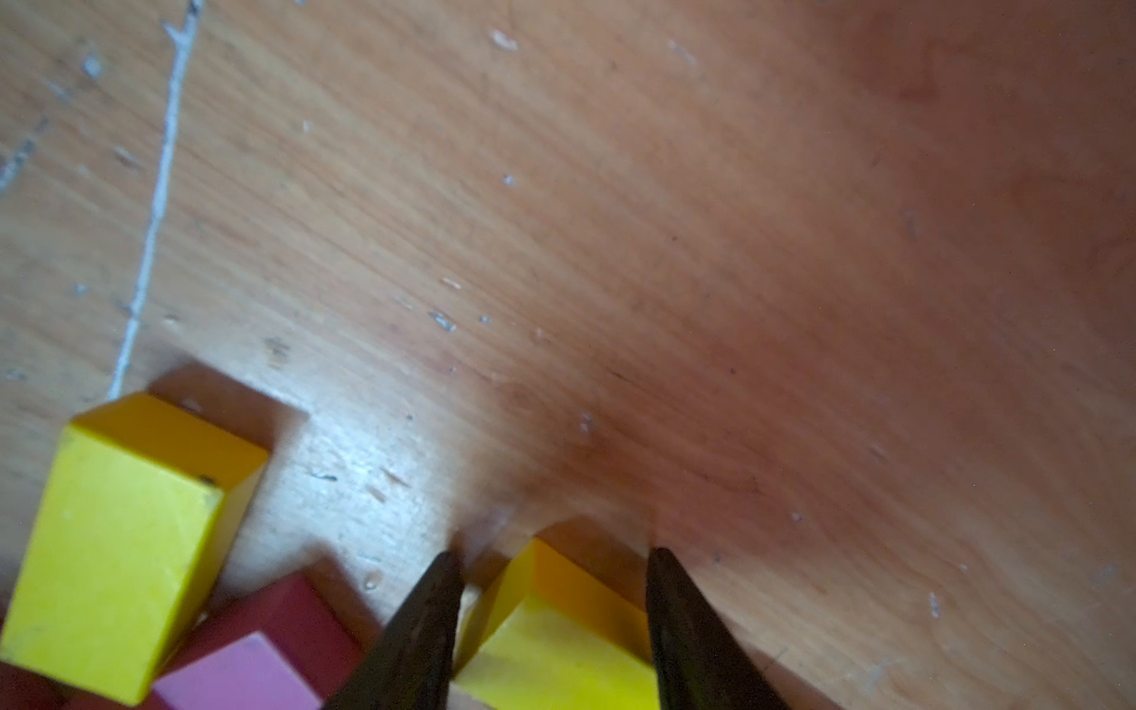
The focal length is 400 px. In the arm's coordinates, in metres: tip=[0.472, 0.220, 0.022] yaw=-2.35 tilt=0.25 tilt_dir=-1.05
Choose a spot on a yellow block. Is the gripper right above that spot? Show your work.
Yellow block: pixel (554, 639)
Where the gripper would land: (560, 576)
Offset right in the picture ≈ -0.002 m
Offset up in the picture ≈ -0.004 m
Picture right, in the arm's axes = (cos(yaw), sin(yaw)) = (cos(-2.35), sin(-2.35)) = (-0.703, -0.711)
Picture up, in the arm's axes = (-sin(yaw), cos(yaw)) = (0.711, -0.703)
Move = offset right * picture right + offset up * picture up = -0.002 * (-0.703, -0.711) + (-0.004) * (0.711, -0.703) = (-0.001, 0.004) m
New position = tip + move = (0.472, 0.220) + (-0.001, 0.004) = (0.471, 0.224) m
Distance to move = sqrt((-0.001)^2 + 0.004^2) = 0.004 m
Lined up (within 0.02 m)? 0.004 < 0.02, so yes
